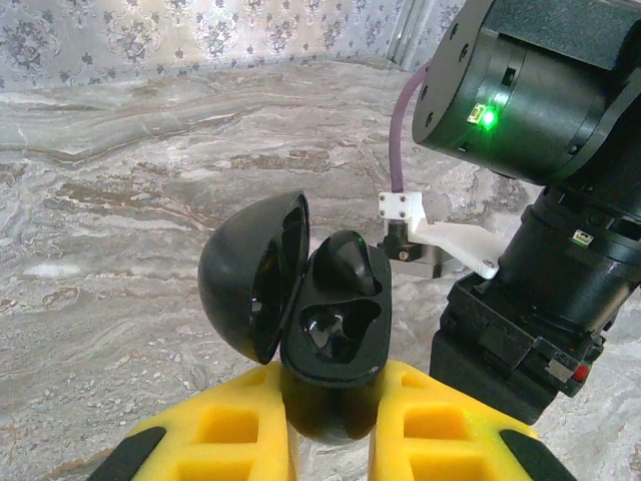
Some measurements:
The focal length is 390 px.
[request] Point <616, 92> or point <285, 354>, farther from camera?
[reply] Farther: point <616, 92>
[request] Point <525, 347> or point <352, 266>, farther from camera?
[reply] Farther: point <525, 347>
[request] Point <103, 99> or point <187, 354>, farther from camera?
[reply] Farther: point <103, 99>
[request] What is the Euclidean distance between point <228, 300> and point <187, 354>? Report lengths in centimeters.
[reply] I'd say 21.1 cm.
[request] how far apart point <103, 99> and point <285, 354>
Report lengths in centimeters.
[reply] It comes to 47.0 cm.
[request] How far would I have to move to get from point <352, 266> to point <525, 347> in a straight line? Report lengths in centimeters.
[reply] Looks like 11.8 cm.
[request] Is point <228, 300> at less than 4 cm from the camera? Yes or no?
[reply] No.
